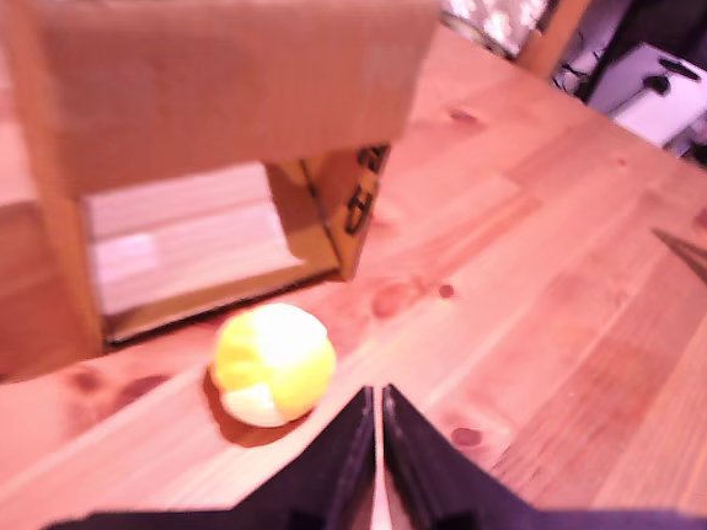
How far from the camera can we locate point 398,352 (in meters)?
0.317

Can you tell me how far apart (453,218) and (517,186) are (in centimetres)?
8.4

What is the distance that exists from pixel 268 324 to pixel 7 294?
5.80 inches

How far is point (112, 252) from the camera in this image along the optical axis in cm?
28.6

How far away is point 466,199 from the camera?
1.429ft

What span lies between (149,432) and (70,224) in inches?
3.94

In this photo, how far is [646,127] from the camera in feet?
4.533

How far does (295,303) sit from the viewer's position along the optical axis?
1.072 feet

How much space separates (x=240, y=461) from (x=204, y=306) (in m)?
0.088

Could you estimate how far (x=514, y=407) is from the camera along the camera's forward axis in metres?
0.307

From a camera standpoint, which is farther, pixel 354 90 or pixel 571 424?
pixel 571 424

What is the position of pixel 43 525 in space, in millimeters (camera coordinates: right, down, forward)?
(-124, 104, 220)

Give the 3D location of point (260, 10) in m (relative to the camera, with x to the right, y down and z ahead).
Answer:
(-0.031, -0.085, 0.188)

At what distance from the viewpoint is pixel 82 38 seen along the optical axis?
16.6 cm

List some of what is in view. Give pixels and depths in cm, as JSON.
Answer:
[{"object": "footbag", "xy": [274, 363], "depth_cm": 24.4}]

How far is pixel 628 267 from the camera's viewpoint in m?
0.416

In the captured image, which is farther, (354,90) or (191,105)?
(354,90)

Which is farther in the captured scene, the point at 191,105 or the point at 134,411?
the point at 134,411
